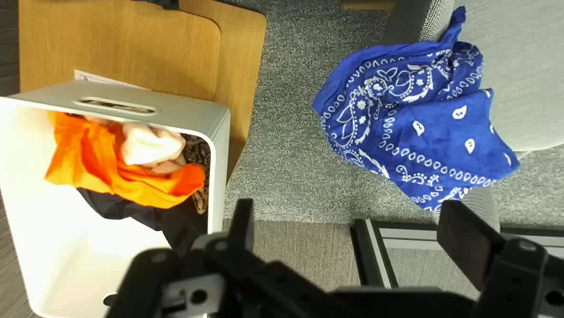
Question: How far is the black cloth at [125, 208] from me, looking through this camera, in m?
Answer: approximately 0.608 m

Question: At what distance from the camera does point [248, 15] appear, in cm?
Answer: approximately 113.7 cm

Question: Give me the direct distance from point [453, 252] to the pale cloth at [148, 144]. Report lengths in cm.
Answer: approximately 34.9 cm

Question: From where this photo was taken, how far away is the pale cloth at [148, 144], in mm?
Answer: approximately 405 mm

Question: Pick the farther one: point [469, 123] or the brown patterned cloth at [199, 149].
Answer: the brown patterned cloth at [199, 149]

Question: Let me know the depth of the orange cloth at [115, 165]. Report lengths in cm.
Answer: approximately 40.5 cm

